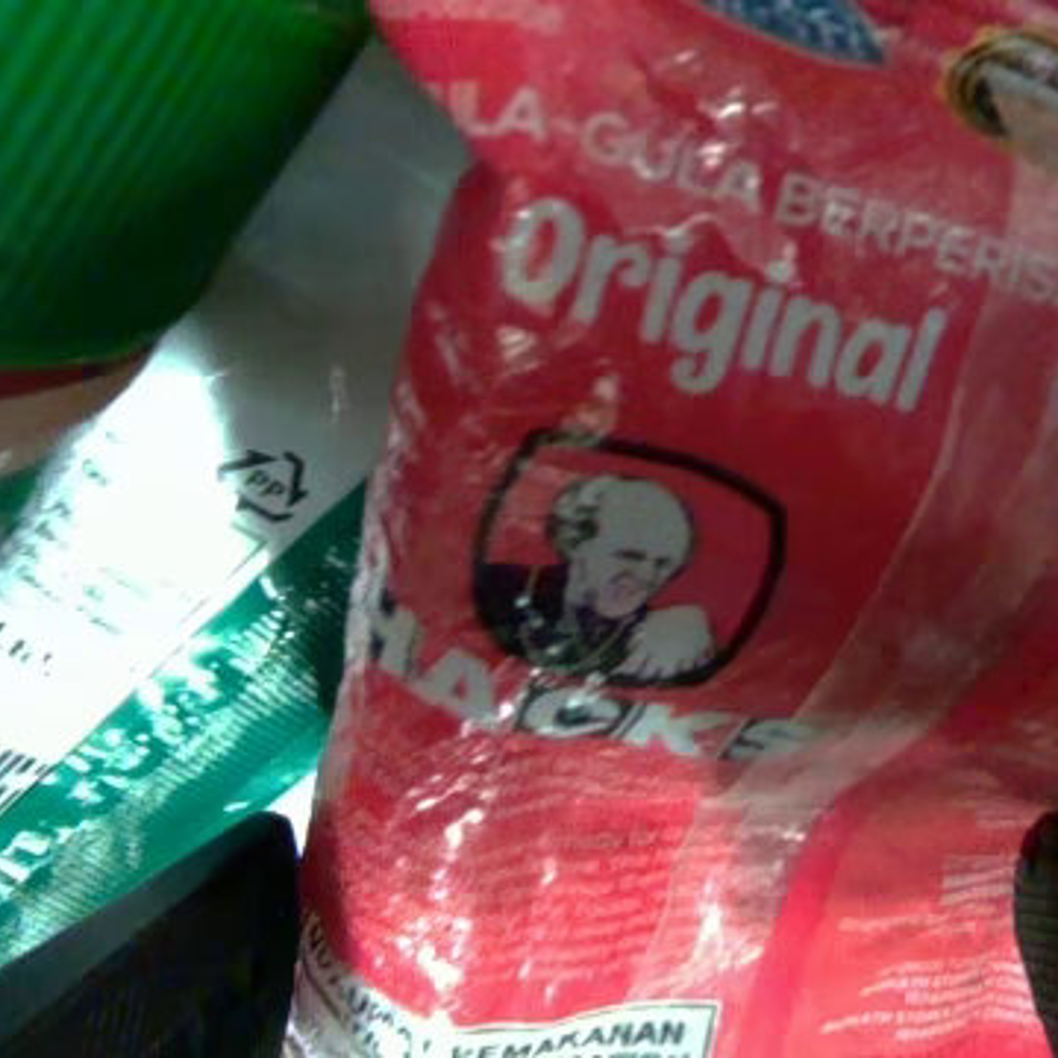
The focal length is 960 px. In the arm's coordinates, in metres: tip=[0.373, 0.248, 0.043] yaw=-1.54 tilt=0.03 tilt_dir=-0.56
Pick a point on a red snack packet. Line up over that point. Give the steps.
Red snack packet: pixel (977, 483)
Spot straight below the gripper: (644, 867)
Error right in the image ≈ 0.021 m
Error up in the image ≈ 0.046 m
Image right, in the arm's axes = (cos(yaw), sin(yaw)) = (cos(-1.54), sin(-1.54)) = (0.031, -1.000)
Image up, in the arm's axes = (-sin(yaw), cos(yaw)) = (1.000, 0.031)
Move = error right × image right + error up × image up = 0.021 × (0.031, -1.000) + 0.046 × (1.000, 0.031) = (0.047, -0.020) m
New position = tip + move = (0.373, 0.248) + (0.047, -0.020) = (0.420, 0.228) m
Length of the move = √(0.047² + (-0.020)²) = 0.051 m
Already lined up (within 0.02 m)? 0.051 ≥ 0.02, so no
